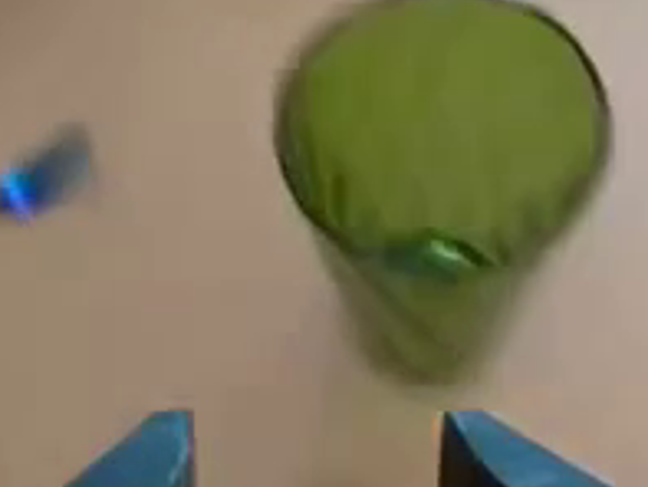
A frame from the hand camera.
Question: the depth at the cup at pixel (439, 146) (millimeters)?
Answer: approximately 378 mm

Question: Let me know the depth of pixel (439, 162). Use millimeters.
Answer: approximately 386 mm

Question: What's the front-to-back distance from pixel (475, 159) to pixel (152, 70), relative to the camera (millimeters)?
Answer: approximately 150 mm

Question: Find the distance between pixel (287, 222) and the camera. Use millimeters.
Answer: approximately 488 mm

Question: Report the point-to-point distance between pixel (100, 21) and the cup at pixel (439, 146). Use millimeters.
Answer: approximately 243 mm

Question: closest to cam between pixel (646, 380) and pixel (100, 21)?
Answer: pixel (646, 380)

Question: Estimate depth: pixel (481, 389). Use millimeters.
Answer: approximately 447 mm

